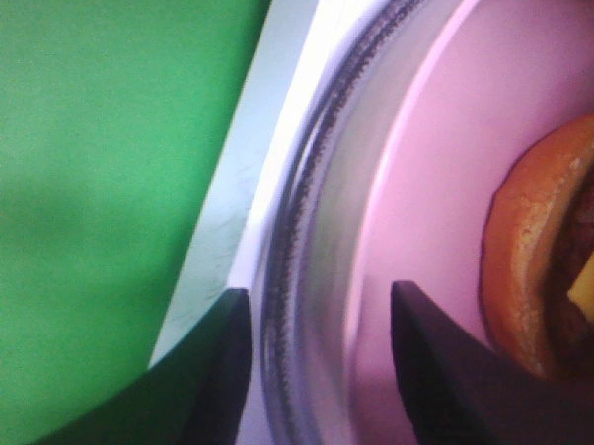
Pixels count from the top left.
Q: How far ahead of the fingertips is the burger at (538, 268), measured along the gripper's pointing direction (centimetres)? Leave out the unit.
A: 5.5
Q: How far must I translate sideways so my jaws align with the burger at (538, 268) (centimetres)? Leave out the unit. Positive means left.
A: -8.1
